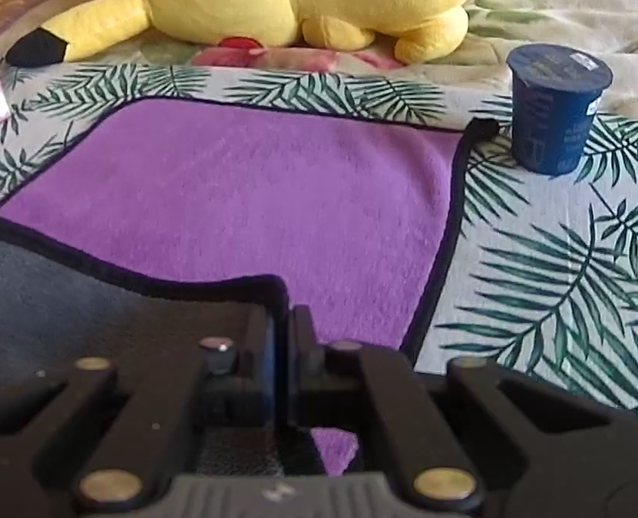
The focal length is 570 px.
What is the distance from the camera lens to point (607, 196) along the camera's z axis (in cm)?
32.1

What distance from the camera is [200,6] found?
1.712ft

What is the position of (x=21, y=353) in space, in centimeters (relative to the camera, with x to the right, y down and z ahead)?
(-10.6, 3.7, 18.4)

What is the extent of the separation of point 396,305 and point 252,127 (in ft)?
0.626

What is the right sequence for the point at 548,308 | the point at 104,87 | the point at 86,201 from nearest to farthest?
1. the point at 548,308
2. the point at 86,201
3. the point at 104,87

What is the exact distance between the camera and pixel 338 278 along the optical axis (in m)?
0.283

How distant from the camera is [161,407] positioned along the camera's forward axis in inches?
2.92

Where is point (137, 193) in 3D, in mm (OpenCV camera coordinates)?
(-114, -40, 345)

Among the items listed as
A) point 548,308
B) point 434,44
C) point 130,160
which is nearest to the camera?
point 548,308

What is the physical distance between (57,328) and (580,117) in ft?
0.968

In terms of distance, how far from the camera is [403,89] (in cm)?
42.8

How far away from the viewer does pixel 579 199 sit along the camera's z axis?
0.321 m

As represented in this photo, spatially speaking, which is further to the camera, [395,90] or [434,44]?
[434,44]

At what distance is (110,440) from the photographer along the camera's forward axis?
6.5 centimetres

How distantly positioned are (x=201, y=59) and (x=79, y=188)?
24.6 centimetres

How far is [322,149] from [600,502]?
330 millimetres

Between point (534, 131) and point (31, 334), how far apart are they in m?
0.291

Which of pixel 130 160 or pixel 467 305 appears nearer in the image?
pixel 467 305

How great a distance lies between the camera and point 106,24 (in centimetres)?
53.1

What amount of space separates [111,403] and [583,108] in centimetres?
30.9

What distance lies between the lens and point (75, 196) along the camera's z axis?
1.132 feet

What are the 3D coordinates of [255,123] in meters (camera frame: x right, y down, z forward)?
(-0.046, -0.097, 0.400)

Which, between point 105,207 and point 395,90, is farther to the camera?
point 395,90
